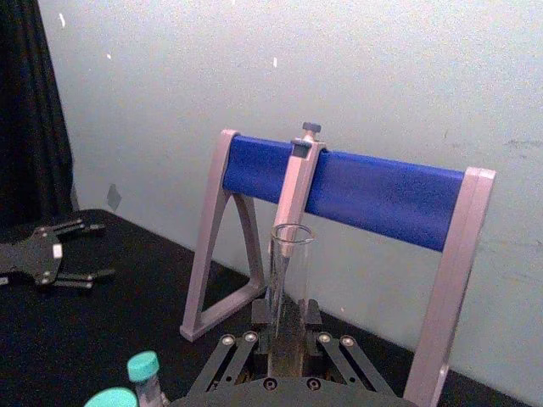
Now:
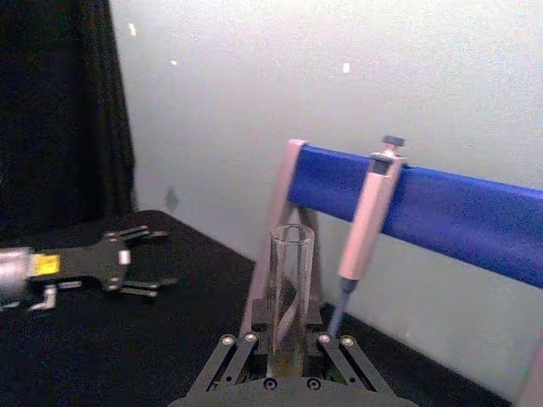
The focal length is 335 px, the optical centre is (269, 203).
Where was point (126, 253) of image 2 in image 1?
[60, 247]
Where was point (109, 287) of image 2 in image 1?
[40, 282]
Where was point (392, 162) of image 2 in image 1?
[311, 146]
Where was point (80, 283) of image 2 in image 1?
[6, 280]
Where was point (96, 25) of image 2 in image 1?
[20, 13]
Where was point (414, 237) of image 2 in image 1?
[331, 213]
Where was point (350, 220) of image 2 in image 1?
[277, 201]
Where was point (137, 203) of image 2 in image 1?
[77, 203]
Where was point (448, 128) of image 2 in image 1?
[363, 118]
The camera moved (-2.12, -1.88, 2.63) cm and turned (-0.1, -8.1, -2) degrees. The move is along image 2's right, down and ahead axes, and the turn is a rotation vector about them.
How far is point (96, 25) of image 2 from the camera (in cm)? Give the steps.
Match in image 1: (20, 13)
Lens distortion: small
Corrected for the turn = (20, 13) rotated by (0.1, 8.1, 2) degrees = (93, 21)
Shift in y = 21 - 25 = -4 px, too small to triangulate
Estimated depth ~ 83.8 cm
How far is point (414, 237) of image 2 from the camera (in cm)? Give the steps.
Match in image 1: (331, 213)
Lens distortion: small
Corrected for the turn = (331, 213) rotated by (0.1, 8.1, 2) degrees = (381, 216)
Shift in x = 381 - 414 = -33 px
Pixels from centre = 381 - 269 = 112 px
Depth = (focal length * move right - pixels from centre * move ahead) / shift = (335 * (-2.12) - 112 * 2.63) / (-33) = (-710.2 - 294.56) / (-33) = -1004.76 / (-33) = 30.4 cm
